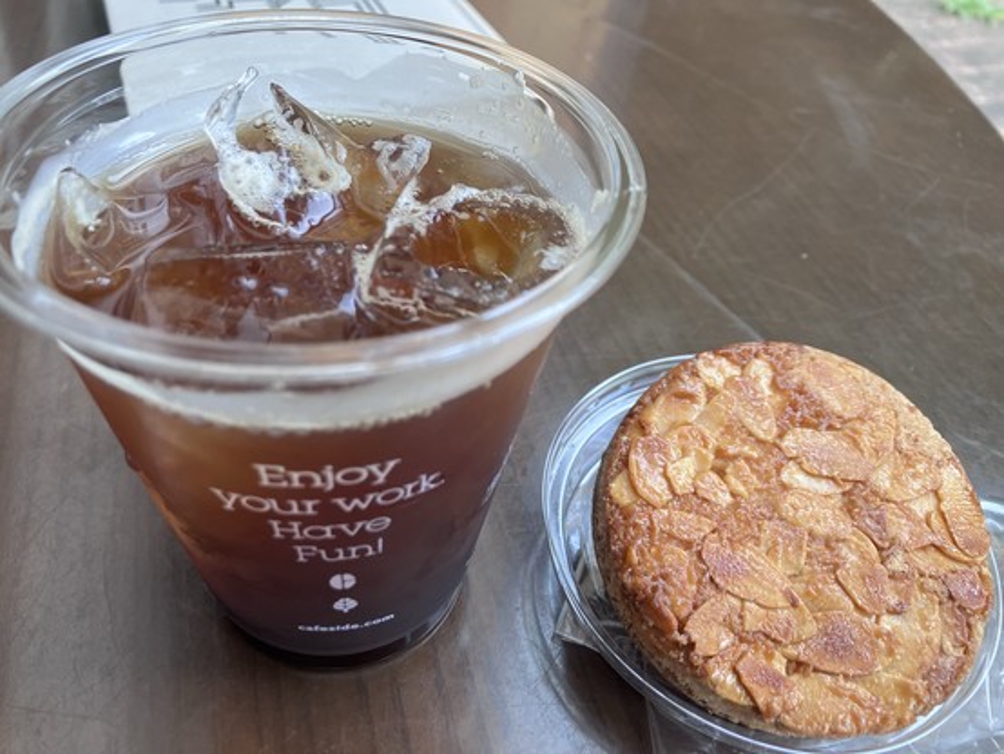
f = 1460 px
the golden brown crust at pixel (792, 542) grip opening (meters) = 0.074
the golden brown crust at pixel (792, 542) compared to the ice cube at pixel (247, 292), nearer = ice cube
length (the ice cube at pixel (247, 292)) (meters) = 0.032
